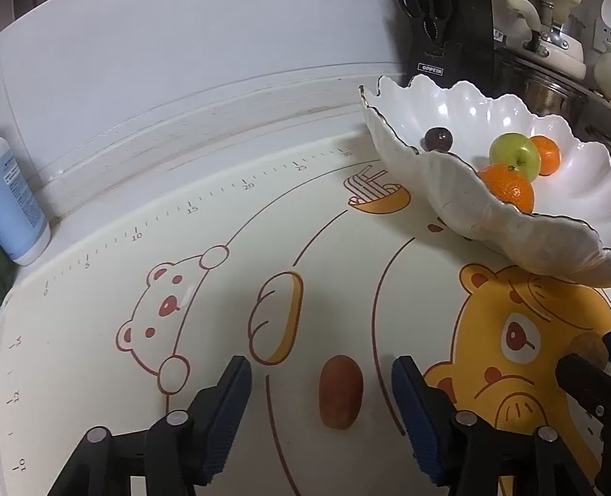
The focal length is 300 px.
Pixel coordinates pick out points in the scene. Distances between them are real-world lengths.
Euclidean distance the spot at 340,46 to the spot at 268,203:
29.1 cm
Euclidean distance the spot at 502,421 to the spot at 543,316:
7.5 cm
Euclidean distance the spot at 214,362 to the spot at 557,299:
20.7 cm
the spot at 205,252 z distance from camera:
18.3 cm
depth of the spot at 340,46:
34.3 cm
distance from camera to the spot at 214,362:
12.8 cm
